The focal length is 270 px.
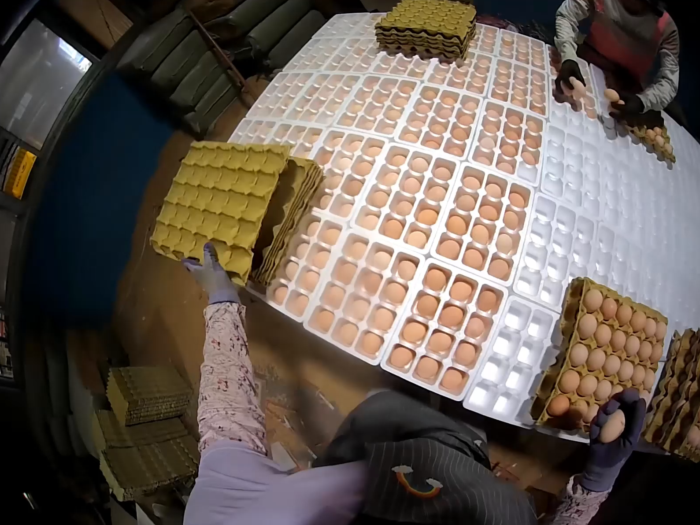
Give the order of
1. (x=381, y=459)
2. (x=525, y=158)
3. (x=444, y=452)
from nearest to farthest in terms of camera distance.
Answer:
(x=381, y=459) < (x=444, y=452) < (x=525, y=158)

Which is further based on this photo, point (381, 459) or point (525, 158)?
point (525, 158)

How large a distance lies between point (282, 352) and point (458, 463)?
1.333 metres

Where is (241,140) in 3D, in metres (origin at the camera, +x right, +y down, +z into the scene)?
(-0.358, -0.398, 0.774)

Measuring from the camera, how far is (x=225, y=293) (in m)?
0.411

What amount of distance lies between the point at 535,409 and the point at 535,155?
58.2 centimetres

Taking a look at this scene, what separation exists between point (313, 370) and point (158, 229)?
1.159 metres

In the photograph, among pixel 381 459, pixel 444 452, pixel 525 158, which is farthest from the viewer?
pixel 525 158

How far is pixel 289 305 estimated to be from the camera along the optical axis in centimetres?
61.4

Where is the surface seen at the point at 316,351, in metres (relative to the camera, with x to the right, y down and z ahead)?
(-0.186, 0.492, 1.431)

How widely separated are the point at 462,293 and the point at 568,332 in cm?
24.8

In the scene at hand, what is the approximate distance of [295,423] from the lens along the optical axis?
1.366m

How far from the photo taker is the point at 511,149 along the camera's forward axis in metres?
0.534

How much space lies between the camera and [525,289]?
0.488m

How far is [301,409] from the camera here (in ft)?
4.461

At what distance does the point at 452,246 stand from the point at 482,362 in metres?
0.248

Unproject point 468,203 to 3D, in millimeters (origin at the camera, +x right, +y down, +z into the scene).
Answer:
(262, -131, 547)

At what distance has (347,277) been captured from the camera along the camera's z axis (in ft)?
1.953

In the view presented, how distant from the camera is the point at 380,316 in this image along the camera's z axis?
578 mm

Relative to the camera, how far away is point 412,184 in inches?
23.76

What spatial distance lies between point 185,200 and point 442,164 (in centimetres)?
60.3
